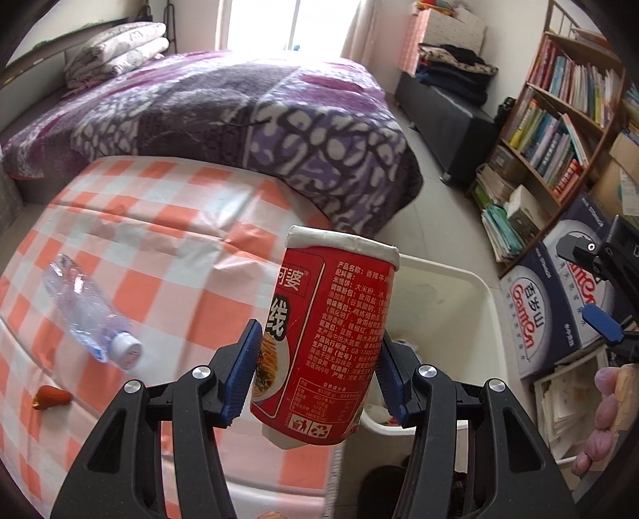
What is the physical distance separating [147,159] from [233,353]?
481mm

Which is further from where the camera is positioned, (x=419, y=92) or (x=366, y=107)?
(x=419, y=92)

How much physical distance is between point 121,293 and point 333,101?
1.635 feet

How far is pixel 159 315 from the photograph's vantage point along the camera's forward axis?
21.6cm

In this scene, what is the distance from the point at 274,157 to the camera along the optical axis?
398 mm

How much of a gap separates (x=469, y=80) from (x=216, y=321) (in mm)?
1853

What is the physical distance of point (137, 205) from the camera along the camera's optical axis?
0.286 meters

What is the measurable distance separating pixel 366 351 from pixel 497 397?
0.052 meters

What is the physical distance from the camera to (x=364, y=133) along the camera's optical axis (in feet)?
1.240

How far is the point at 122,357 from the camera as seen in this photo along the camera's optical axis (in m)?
0.150

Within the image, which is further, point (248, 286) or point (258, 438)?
point (248, 286)

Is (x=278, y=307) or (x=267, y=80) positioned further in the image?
(x=267, y=80)

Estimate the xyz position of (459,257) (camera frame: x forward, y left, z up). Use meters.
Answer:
(0.744, -0.498, 0.025)

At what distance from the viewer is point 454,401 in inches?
2.27

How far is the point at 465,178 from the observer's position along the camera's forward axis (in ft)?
3.145

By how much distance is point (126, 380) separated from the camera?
0.168 meters

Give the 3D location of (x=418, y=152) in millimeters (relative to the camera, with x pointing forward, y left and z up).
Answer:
(1220, -595, 644)

